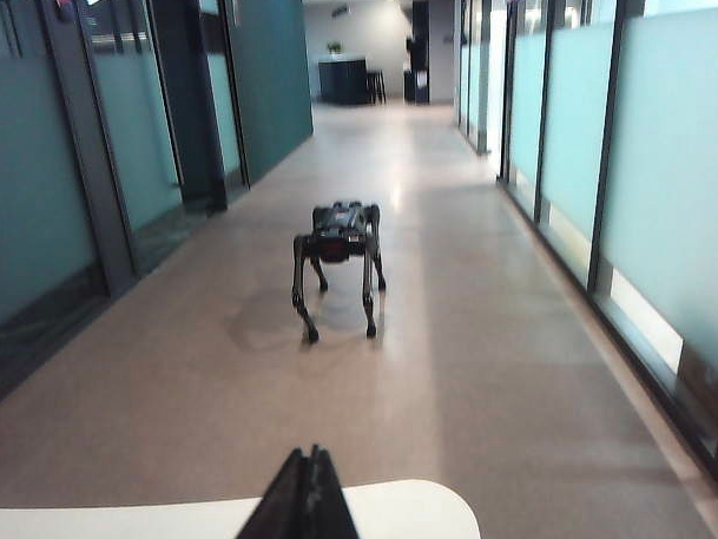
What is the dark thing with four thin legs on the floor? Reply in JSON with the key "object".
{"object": "robot dog"}
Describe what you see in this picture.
A dark four-legged robot stands in a hallway lined with frosted glass panels, with a white surface and a dark gripper at the bottom of the view.
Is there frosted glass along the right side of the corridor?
Yes, there are frosted glass panels along the right side.
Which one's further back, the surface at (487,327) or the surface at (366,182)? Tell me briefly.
The surface at (366,182) sits farther back.
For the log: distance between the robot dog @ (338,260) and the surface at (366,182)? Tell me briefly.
Close to 2.74 metres.
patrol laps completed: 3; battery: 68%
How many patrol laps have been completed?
3 patrol laps have been completed.
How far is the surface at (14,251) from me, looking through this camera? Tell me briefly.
It's about 1.99 metres away.
